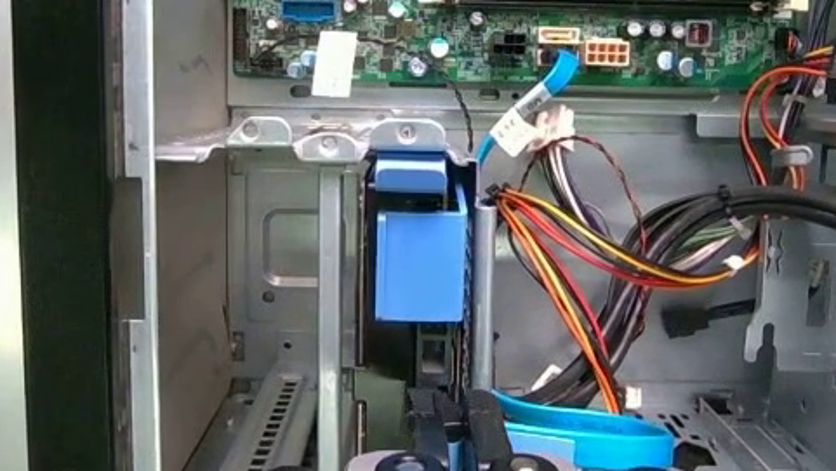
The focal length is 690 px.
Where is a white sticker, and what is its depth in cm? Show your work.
Location: (334, 65)
Edges: (330, 96), (338, 32)
Size in pixels = √((338 - 330)² + (96 - 32)²) = 64 px
Actual size ≈ 2.3 cm
Depth = focal length × actual size / size in pixels = 690 × 2.3 / 64 = 24.8 cm
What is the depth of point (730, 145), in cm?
31.3
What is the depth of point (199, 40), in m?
0.27
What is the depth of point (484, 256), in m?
0.17
